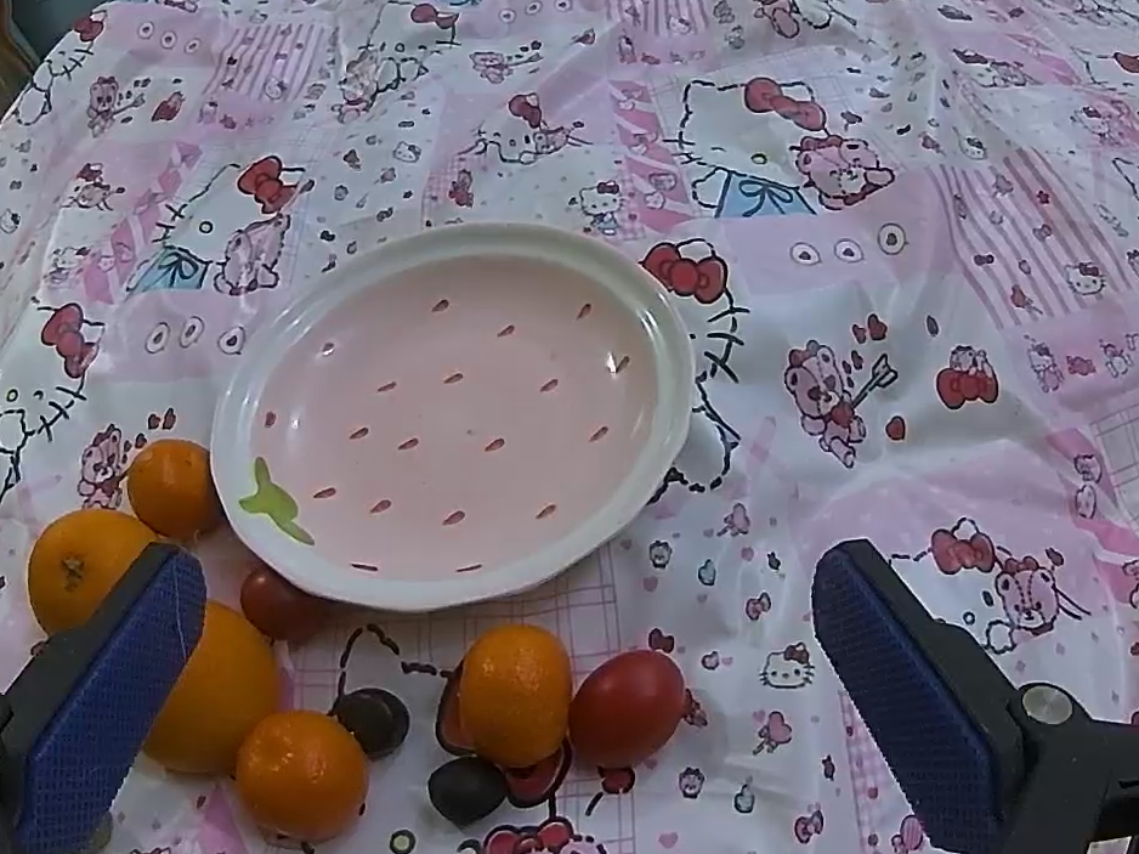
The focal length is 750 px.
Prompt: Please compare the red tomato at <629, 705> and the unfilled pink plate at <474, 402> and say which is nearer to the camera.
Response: That's the red tomato.

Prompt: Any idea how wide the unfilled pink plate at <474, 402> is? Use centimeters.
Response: Around 19.7 cm across.

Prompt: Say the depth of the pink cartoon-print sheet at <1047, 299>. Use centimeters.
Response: The camera is 27.7 cm from the pink cartoon-print sheet at <1047, 299>.

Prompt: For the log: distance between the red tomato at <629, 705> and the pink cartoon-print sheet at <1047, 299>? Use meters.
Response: Straight line: 0.257 m.

